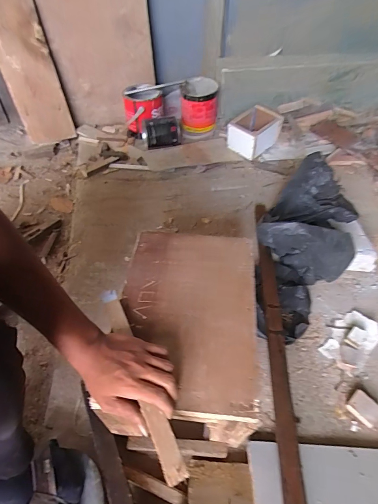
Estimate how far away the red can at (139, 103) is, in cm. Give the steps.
Endpoints: (138, 85), (138, 134)
Real size ≈ 19.5 cm
Size in pixels = 134 - 85 = 49 px
Focal length ≈ 310 px
Distance from the camera = focal length × real size / size in pixels = 310 × 19.5 / 49 = 123.4 cm
